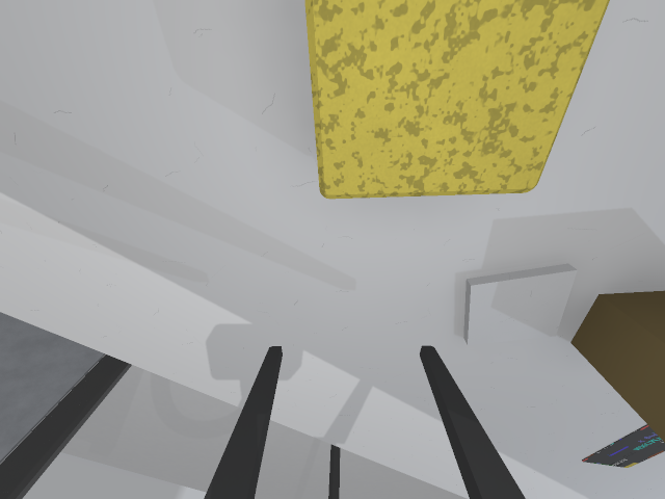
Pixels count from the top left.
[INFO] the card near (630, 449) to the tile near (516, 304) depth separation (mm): 95
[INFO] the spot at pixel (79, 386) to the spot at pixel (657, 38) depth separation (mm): 1021
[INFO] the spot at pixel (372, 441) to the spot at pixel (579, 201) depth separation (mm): 142
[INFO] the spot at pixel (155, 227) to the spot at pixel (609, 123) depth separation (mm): 36
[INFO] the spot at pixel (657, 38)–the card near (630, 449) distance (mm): 358
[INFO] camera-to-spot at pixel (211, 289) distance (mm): 155
